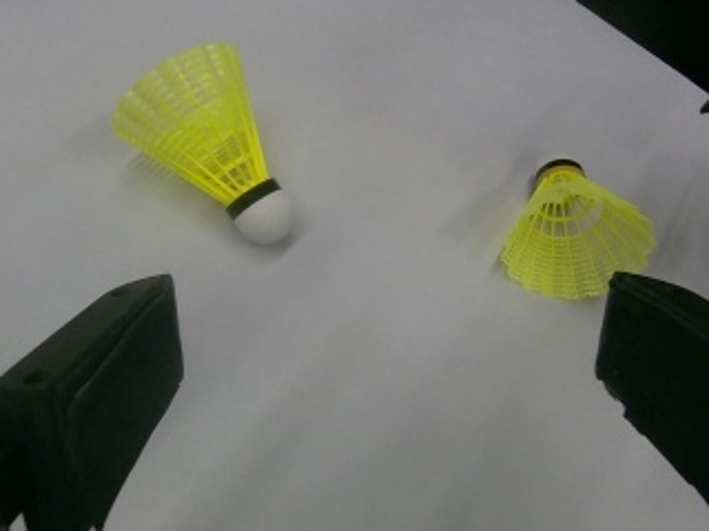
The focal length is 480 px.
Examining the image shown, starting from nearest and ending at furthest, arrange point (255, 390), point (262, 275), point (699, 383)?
point (699, 383)
point (255, 390)
point (262, 275)

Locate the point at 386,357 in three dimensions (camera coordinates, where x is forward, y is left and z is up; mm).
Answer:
(212, -14, -41)

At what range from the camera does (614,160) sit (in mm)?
314

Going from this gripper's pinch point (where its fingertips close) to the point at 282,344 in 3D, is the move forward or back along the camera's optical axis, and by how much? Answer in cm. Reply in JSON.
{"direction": "forward", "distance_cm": 9.0}

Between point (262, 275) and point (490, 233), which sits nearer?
point (262, 275)

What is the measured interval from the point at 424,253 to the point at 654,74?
0.274 m

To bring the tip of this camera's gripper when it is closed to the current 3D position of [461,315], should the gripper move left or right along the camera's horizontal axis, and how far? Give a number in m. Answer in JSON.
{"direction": "right", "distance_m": 0.044}

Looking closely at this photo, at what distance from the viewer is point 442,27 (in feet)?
1.085

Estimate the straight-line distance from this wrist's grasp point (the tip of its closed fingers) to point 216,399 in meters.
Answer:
0.106

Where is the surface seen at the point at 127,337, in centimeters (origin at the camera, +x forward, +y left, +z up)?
(7.1, 3.4, -1.1)

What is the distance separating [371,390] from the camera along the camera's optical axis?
0.204m

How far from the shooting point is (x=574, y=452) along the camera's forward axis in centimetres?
21.7

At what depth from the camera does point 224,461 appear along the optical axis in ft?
0.580

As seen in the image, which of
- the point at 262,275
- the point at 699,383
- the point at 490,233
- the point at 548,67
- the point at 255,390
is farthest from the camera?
the point at 548,67

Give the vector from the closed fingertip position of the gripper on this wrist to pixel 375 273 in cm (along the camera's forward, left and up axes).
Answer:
(11.7, -0.3, 0.3)

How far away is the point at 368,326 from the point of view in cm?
21.7

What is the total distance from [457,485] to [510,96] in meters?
0.242

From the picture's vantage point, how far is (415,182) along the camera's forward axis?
0.262 metres

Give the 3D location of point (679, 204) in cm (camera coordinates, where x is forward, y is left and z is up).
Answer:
(31.2, -20.8, 3.9)

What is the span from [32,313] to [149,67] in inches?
5.59

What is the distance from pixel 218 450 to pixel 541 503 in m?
0.135

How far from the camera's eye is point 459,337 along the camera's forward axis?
0.227m

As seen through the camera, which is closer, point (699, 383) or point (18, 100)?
point (699, 383)

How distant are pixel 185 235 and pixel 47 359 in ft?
0.517

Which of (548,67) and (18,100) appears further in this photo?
(548,67)

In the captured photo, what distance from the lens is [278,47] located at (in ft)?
0.921

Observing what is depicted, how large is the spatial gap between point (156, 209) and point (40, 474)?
0.172m
